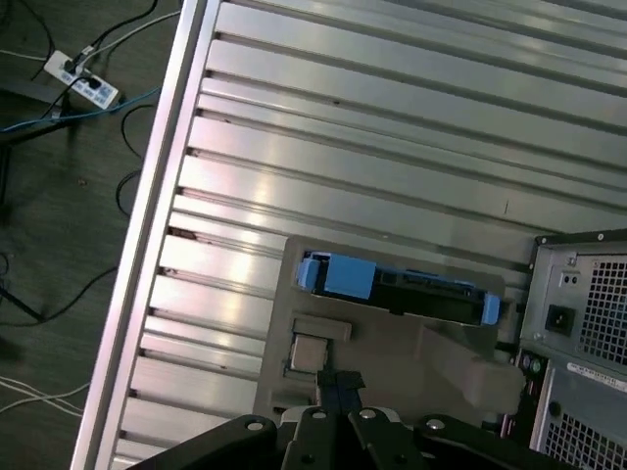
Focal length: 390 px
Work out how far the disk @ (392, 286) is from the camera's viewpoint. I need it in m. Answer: About 0.224 metres from the camera.
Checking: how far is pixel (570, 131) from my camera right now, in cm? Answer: 39.2 centimetres, roughly.
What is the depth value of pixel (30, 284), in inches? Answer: Roughly 46.9 inches from the viewpoint.
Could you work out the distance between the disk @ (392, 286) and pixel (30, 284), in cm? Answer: Best guess: 133.6 centimetres.
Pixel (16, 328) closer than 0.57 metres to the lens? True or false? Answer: False
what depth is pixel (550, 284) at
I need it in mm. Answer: Its depth is about 368 millimetres.
